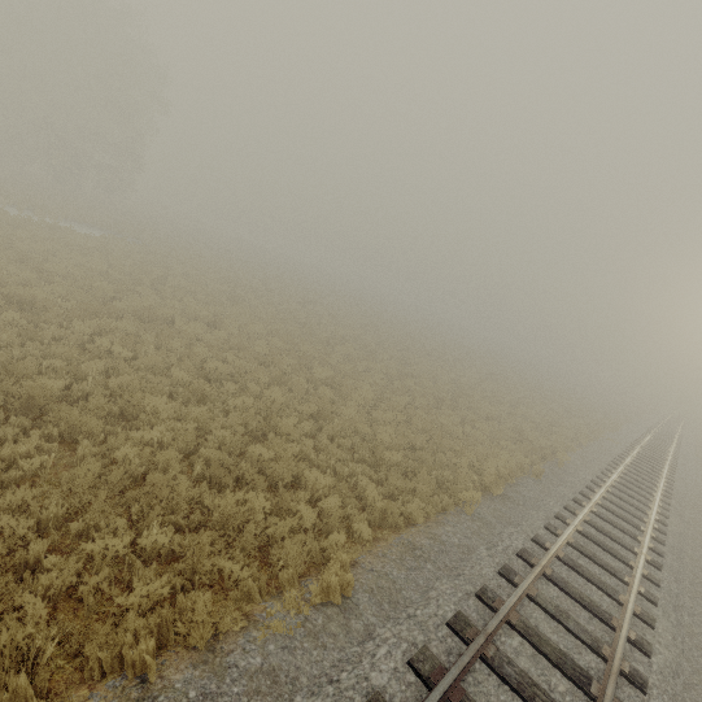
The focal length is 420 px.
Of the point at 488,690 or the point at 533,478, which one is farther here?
the point at 533,478

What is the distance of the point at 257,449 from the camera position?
9.02 meters

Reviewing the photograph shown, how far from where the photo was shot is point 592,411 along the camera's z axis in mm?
33670

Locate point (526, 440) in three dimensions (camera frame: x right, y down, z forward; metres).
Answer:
(7.74, 3.91, 18.30)

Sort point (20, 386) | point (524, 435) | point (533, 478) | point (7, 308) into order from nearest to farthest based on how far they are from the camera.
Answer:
point (20, 386) → point (7, 308) → point (533, 478) → point (524, 435)

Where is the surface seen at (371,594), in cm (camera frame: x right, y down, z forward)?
(33, 366, 645)

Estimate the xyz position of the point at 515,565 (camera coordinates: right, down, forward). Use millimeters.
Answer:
(3292, 4237, 8401)

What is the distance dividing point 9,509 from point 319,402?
8070 millimetres

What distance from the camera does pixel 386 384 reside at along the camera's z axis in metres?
19.2

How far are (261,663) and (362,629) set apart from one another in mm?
1510

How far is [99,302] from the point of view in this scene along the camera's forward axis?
14.2 meters

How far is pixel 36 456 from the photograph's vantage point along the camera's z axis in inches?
269

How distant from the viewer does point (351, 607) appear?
608 centimetres

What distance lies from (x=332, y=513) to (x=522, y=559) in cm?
407

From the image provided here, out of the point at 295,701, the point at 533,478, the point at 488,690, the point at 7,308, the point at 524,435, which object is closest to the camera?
the point at 295,701

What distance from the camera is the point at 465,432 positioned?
1671 cm

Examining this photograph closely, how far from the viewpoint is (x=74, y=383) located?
29.5 feet

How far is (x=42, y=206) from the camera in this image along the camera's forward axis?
25578 millimetres

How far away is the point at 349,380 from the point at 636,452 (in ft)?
60.1

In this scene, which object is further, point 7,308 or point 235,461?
point 7,308

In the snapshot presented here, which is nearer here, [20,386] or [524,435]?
[20,386]
